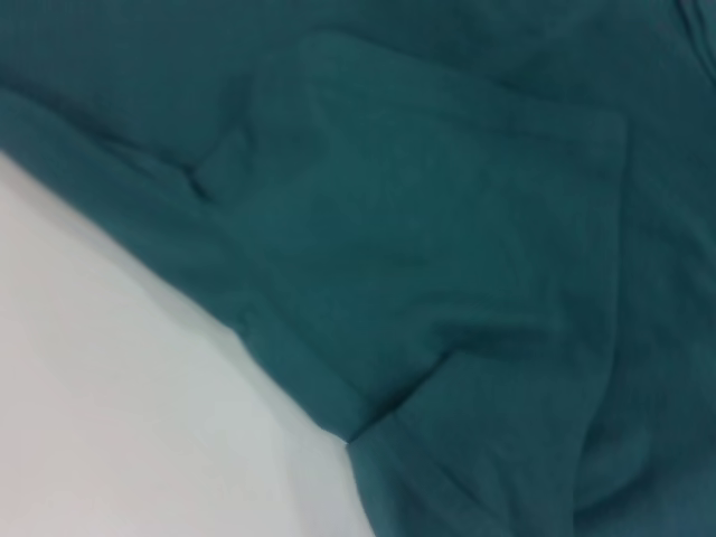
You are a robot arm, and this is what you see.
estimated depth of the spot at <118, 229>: 0.276 m.
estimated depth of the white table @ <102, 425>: 0.260 m.
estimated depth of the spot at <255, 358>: 0.259 m.
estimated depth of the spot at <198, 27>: 0.320 m.
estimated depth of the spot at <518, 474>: 0.239 m.
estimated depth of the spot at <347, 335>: 0.261 m.
